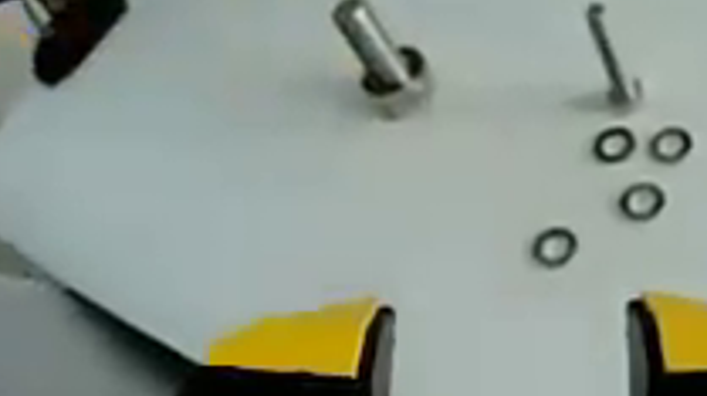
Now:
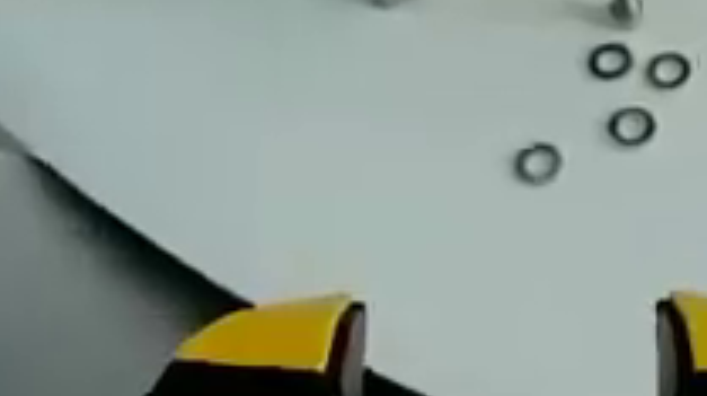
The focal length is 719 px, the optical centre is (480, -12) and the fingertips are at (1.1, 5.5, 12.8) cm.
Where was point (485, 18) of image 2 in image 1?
[490, 119]
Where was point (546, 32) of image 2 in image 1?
[549, 125]
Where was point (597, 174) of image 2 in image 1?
[612, 251]
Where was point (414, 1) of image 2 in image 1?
[421, 110]
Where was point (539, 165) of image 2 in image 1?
[555, 249]
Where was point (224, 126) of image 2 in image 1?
[250, 244]
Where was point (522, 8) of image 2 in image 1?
[524, 105]
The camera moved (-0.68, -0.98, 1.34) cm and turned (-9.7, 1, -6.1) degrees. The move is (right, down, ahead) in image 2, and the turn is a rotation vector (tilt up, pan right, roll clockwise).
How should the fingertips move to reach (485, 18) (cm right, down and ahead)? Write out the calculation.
Match in image 1: (490, 119)
Lens distortion: small
With the camera's turn undone = (490, 119) rotated by (9.7, -1, 6.1) degrees = (470, -4)
Disparity in y = -4 - 18 = -22 px
Pixels from centre = -4 - (-12) = 8 px
Depth = (focal length * move down - pixels from centre * move ahead) / disparity = (719 * (-0.98) - 8 * 1.34) / (-22) = (-704.62 - 10.72) / (-22) = -715.34 / (-22) = 32.5 cm
Right of the camera = (x - centre x) * depth / focal length = (485 - 480) * 32.5 / 719 = 0.2 cm
Down from the camera = (y - centre y) * depth / focal length = (18 - (-12)) * 32.5 / 719 = 1.4 cm
Offset = (right, down, depth) - fingertips = (0.2, 1.4, 32.5) - (1.1, 5.5, 12.8) = (-0.9, -4.1, 19.7) cm
Between the fingers? no
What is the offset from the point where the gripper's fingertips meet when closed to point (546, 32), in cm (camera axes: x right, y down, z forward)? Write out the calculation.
Match in image 1: (549, 125)
Lens distortion: too large to triangulate
Depth by eye: about 31.6 cm
Right of the camera = (x - centre x) * depth / focal length = (546 - 480) * 31.6 / 719 = 2.9 cm
Down from the camera = (y - centre y) * depth / focal length = (32 - (-12)) * 31.6 / 719 = 1.9 cm
Offset = (right, down, depth) - fingertips = (2.9, 1.9, 31.6) - (1.1, 5.5, 12.8) = (1.8, -3.6, 18.8) cm
Between the fingers? no
